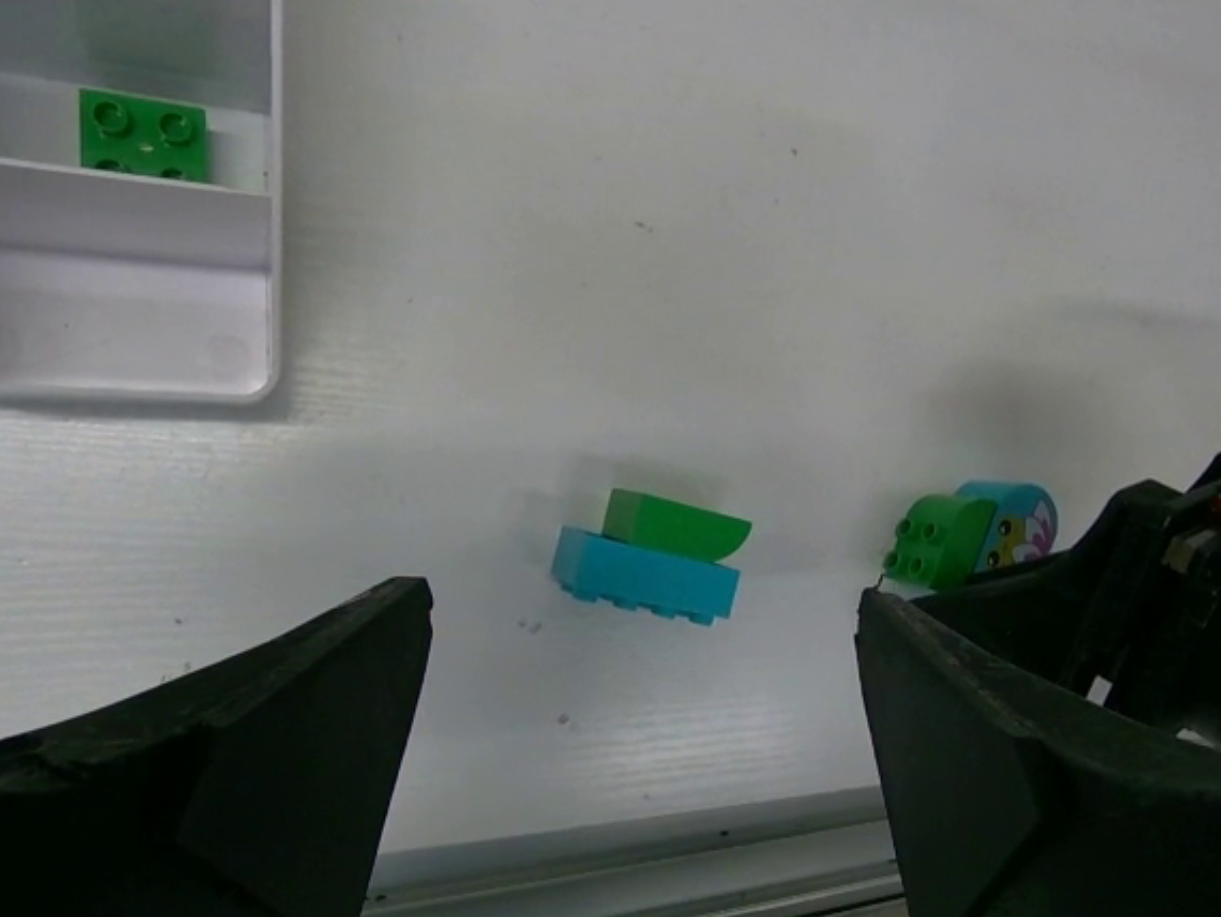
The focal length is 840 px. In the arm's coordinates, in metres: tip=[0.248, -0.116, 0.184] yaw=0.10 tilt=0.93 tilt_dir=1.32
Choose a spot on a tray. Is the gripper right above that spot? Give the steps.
Tray: pixel (138, 333)
Spot straight below the gripper: (461, 539)
Error right in the image ≈ -0.102 m
Error up in the image ≈ 0.068 m
Image right, in the arm's axes = (cos(yaw), sin(yaw)) = (cos(0.10), sin(0.10)) = (0.995, 0.100)
Image up, in the arm's axes = (-sin(yaw), cos(yaw)) = (-0.100, 0.995)
Move = error right × image right + error up × image up = -0.102 × (0.995, 0.100) + 0.068 × (-0.100, 0.995) = (-0.108, 0.057) m
Goal = tip + move = (0.248, -0.116) + (-0.108, 0.057) = (0.140, -0.059) m
Distance to move = √((-0.108)² + 0.057²) = 0.122 m
Lined up (within 0.02 m)? 0.122 ≥ 0.02, so no
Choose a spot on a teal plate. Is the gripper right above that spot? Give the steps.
Teal plate: pixel (654, 562)
Spot straight below the gripper: (461, 539)
Error right in the image ≈ 0.064 m
Error up in the image ≈ -0.007 m
Image right, in the arm's axes = (cos(yaw), sin(yaw)) = (cos(0.10), sin(0.10)) = (0.995, 0.100)
Image up, in the arm's axes = (-sin(yaw), cos(yaw)) = (-0.100, 0.995)
Move = error right × image right + error up × image up = 0.064 × (0.995, 0.100) + (-0.007) × (-0.100, 0.995) = (0.064, -0.001) m
Goal = tip + move = (0.248, -0.116) + (0.064, -0.001) = (0.312, -0.117) m
Distance to move = √(0.064² + (-0.001)²) = 0.064 m
Lined up (within 0.02 m)? 0.064 ≥ 0.02, so no
